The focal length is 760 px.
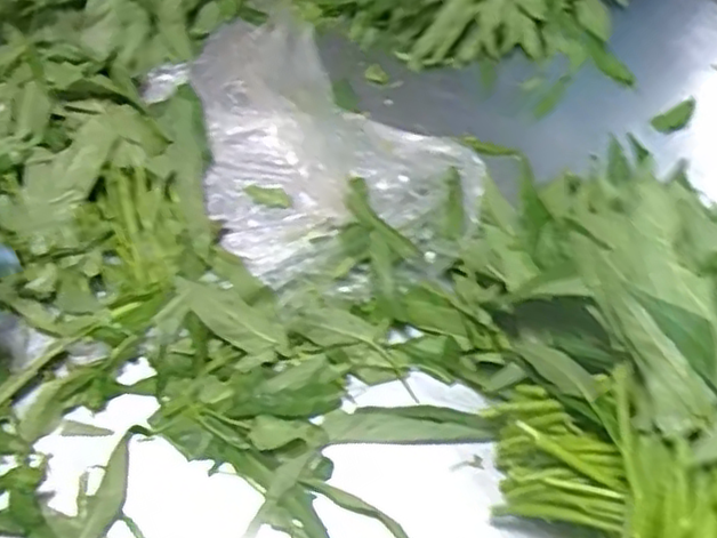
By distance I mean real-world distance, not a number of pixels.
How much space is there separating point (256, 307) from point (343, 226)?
10.8 centimetres

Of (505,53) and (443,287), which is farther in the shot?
(505,53)

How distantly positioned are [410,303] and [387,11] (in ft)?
1.216

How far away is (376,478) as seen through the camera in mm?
606

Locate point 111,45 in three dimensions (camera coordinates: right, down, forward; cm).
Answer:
(-25.1, -22.7, 75.8)

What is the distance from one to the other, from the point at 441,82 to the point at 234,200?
0.874ft

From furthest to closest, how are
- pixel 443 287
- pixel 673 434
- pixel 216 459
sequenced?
pixel 443 287
pixel 216 459
pixel 673 434

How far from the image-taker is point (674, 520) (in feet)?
1.558

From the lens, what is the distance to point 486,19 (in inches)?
32.79

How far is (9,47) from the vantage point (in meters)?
0.742

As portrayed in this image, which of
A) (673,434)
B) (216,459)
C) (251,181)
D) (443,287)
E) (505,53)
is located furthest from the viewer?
(505,53)

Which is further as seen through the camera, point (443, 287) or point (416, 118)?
point (416, 118)

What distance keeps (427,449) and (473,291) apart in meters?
0.136

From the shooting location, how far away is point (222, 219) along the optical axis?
70.2 cm

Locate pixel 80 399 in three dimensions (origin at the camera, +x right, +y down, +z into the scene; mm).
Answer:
(-222, 104, 613)

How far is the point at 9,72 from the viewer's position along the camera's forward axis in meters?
0.720

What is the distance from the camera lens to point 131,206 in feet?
2.237

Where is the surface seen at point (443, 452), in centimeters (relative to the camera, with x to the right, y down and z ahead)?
(6.6, 14.4, 61.1)

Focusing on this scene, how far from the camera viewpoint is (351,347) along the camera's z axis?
25.16 inches

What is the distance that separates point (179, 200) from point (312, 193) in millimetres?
124

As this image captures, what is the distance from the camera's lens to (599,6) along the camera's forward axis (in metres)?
0.879

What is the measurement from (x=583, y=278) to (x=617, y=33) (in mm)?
449

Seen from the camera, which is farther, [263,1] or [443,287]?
[263,1]
